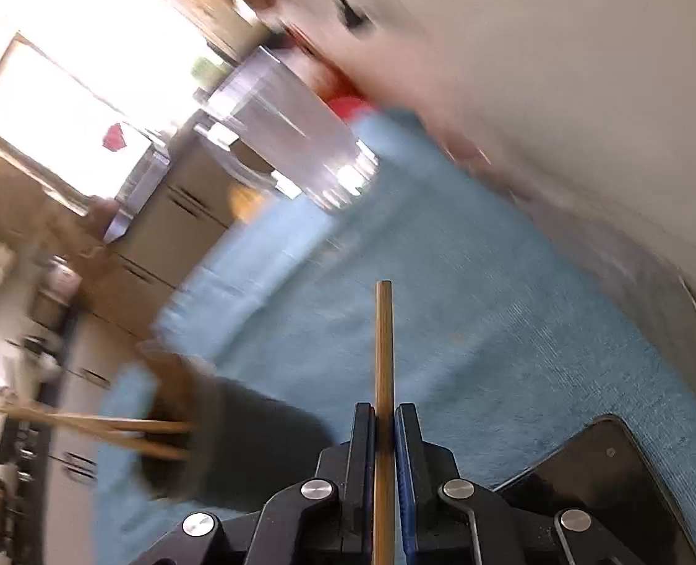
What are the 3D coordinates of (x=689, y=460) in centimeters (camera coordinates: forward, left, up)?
(10.0, -14.7, -7.4)

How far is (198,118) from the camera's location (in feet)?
4.34

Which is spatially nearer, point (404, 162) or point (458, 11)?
point (458, 11)

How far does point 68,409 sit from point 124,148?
1127 mm

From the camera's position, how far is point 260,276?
16.66 inches

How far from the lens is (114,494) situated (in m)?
0.44

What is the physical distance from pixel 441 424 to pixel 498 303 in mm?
79

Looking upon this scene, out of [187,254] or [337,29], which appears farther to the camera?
[187,254]

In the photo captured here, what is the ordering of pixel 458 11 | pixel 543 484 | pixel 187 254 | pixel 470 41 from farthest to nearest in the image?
pixel 187 254 → pixel 470 41 → pixel 458 11 → pixel 543 484

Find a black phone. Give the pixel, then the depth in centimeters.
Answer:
[614,482], 11.5 centimeters

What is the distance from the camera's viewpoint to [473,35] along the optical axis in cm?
27.5

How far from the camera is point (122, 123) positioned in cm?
141.9

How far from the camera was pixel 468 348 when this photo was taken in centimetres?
21.2

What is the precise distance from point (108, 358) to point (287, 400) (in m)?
1.51

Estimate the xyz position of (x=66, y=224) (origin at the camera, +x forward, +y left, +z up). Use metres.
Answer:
(1.676, 1.573, 0.362)

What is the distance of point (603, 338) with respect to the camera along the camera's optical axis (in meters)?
0.16

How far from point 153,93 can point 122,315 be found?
108.9 cm

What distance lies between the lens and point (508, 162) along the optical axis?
1.536ft

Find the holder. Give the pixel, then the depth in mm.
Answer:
(237, 445), 175 mm
